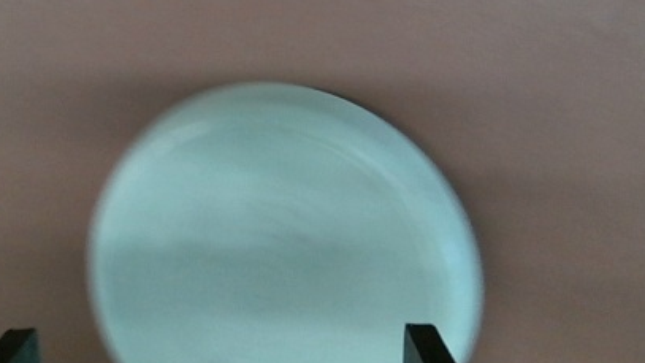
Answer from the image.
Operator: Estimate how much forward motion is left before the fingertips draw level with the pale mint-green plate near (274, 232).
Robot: I'd say 108 millimeters.
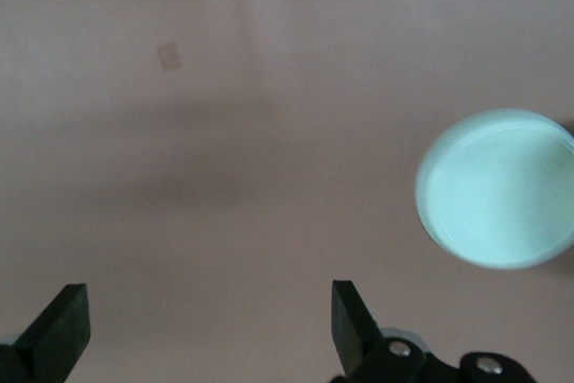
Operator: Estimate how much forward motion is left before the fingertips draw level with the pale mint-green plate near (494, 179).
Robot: I'd say 277 millimeters.
